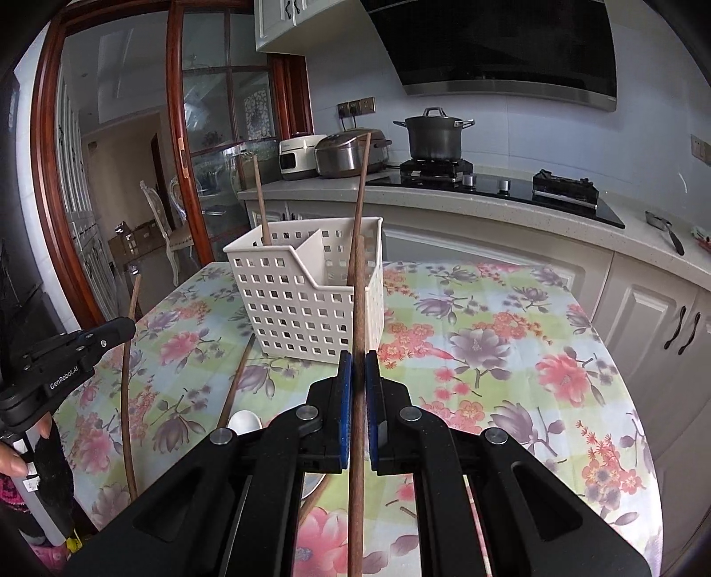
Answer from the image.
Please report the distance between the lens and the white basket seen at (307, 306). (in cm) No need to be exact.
Around 27 cm.
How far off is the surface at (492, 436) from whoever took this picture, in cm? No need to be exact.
It's about 6 cm away.
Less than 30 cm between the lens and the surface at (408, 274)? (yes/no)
no
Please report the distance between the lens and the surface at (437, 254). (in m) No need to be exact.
Depth: 0.74 m.
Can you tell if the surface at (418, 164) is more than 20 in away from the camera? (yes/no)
yes
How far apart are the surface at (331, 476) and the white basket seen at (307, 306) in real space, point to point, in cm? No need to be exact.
The distance is about 16 cm.
